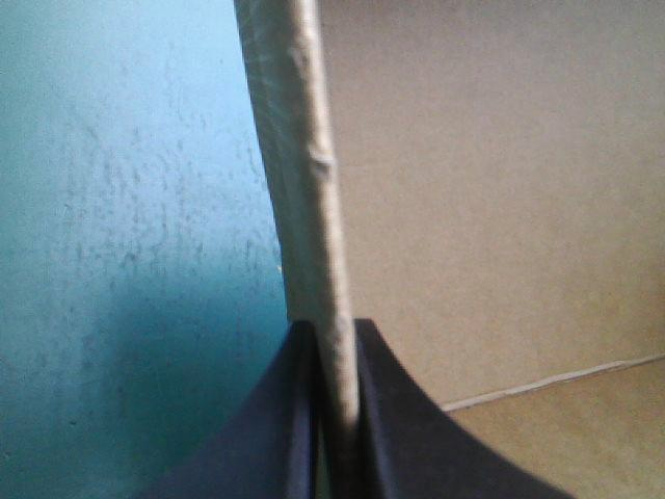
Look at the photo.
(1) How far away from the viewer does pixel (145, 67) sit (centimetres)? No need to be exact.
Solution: Close to 35 centimetres.
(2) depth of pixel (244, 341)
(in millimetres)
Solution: Close to 323 millimetres.
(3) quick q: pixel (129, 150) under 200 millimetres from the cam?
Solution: no
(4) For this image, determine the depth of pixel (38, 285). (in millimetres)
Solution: 281 millimetres.
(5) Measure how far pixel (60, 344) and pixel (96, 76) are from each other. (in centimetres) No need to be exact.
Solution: ~17 centimetres
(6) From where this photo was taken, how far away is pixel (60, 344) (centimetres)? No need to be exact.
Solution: 28 centimetres from the camera.
